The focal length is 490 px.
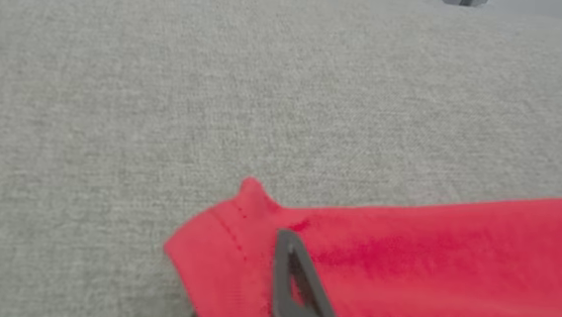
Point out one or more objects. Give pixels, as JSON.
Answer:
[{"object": "red hem", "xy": [234, 286]}]

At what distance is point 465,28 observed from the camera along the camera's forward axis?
0.755ft

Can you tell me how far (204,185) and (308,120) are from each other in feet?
0.152

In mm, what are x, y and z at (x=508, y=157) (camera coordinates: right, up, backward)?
(74, 0, -161)

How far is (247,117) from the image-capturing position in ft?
0.519

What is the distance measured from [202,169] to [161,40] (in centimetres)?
7.1

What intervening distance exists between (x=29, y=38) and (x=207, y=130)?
0.077 metres

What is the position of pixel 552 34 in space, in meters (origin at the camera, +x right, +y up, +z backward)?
(0.133, 0.061, -0.247)

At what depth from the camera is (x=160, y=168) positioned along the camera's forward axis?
5.32 inches

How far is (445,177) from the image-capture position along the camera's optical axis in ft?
0.490

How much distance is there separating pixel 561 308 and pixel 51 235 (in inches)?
4.91

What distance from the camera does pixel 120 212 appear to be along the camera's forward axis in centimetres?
12.1

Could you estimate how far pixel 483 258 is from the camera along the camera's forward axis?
0.408 feet

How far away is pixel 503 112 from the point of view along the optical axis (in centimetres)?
18.2

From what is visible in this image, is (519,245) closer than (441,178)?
Yes

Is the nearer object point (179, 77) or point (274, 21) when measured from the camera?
point (179, 77)

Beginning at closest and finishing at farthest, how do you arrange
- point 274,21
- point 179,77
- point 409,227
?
point 409,227
point 179,77
point 274,21

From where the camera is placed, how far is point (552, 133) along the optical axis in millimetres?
176
